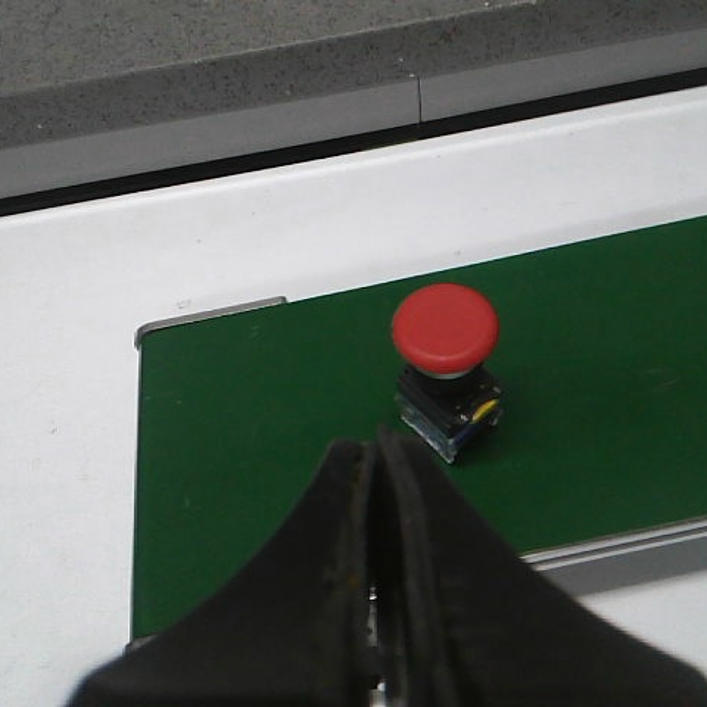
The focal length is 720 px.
Input: The red button seen at <447, 327> — how wide is it in reality in centimetres? Number only.
Output: 3.8
Input: depth of the red button seen at <447, 327>
Give it in centimetres. Number only.
Output: 26.3
